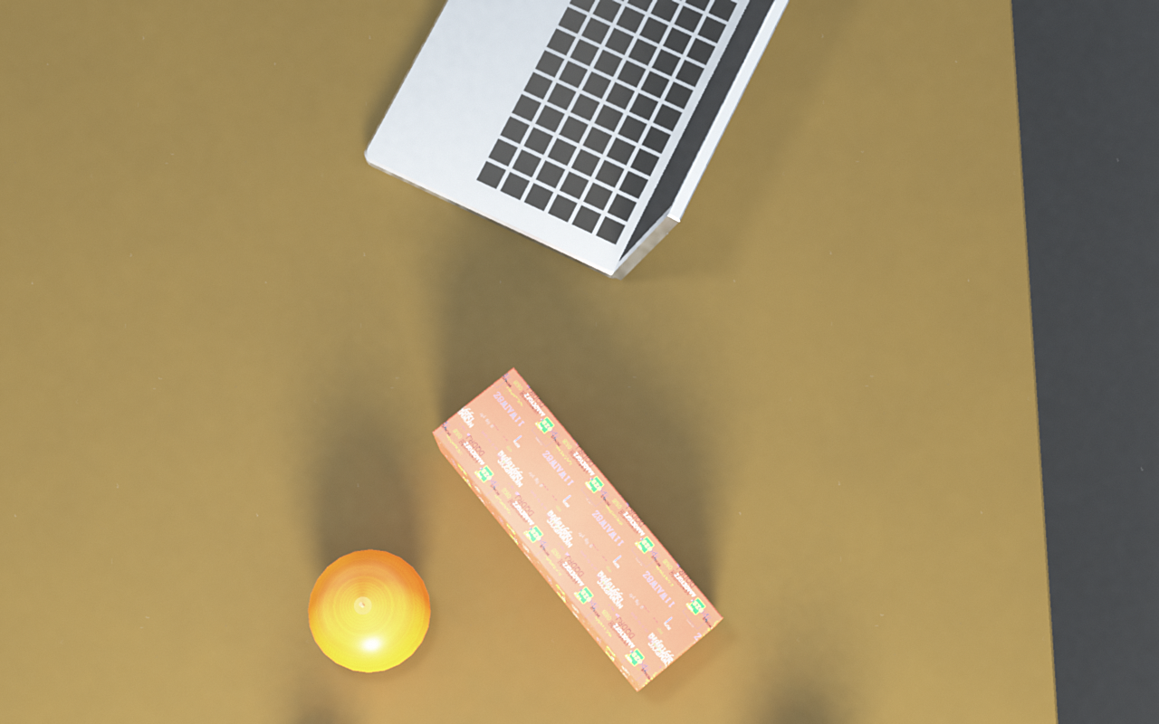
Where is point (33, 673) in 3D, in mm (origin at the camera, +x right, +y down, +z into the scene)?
(-370, 212, 1178)

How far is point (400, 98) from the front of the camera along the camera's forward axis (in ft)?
4.13

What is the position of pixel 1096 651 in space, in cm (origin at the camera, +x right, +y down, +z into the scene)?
(61.5, 34.4, 206.5)

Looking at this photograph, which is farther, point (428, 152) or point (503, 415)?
point (428, 152)

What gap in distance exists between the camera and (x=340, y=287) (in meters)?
1.24

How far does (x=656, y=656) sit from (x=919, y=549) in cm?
21.4

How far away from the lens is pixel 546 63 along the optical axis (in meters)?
1.26

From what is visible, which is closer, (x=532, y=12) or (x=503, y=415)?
(x=503, y=415)

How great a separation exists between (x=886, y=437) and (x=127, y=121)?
1.949 ft

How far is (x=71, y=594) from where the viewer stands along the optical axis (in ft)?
3.90

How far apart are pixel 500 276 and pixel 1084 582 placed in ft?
3.67

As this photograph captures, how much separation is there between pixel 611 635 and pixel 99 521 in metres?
0.37

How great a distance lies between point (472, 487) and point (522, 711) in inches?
6.12

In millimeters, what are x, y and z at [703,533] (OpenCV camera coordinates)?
(85, 119, 1200)

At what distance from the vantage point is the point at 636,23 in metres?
1.27

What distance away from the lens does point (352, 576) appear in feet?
3.69

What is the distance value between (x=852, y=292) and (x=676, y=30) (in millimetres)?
232

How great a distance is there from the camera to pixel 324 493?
1.21 meters

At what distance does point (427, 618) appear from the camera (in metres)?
1.15

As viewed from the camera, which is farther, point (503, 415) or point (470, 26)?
point (470, 26)

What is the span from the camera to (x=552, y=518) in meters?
1.13
